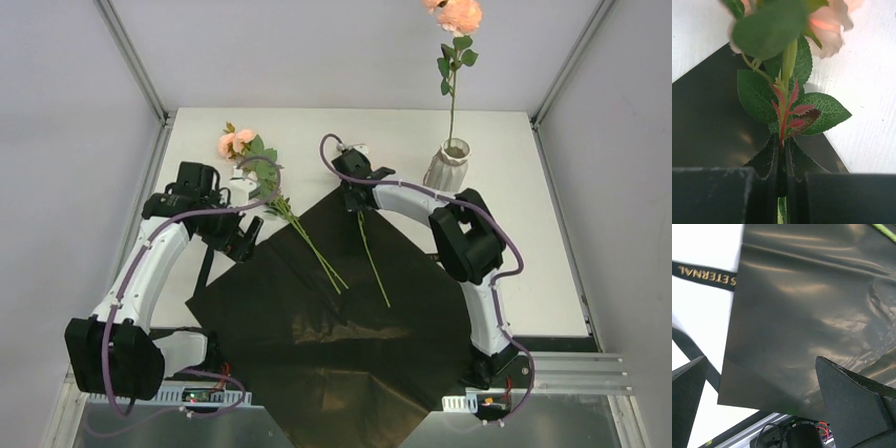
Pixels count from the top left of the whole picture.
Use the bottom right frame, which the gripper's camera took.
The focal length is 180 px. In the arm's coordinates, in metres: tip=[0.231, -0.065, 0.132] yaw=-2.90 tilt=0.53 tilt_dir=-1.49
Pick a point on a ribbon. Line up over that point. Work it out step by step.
Ribbon: pixel (706, 270)
Going straight down, the gripper lands at: (753, 321)
Error right in the image: about -0.058 m
Error up in the image: about 0.067 m
Image right, in the arm's axes = (cos(yaw), sin(yaw)) = (cos(-2.90), sin(-2.90)) = (-0.971, -0.239)
Image up, in the arm's axes = (-sin(yaw), cos(yaw)) = (0.239, -0.971)
Move = error right * image right + error up * image up = -0.058 * (-0.971, -0.239) + 0.067 * (0.239, -0.971) = (0.072, -0.051) m
Goal = tip + move = (0.231, -0.065) + (0.072, -0.051) = (0.303, -0.116) m
Distance to move = sqrt(0.072^2 + (-0.051)^2) = 0.088 m
Lined up to begin with (within 0.02 m)? 0.088 >= 0.02, so no
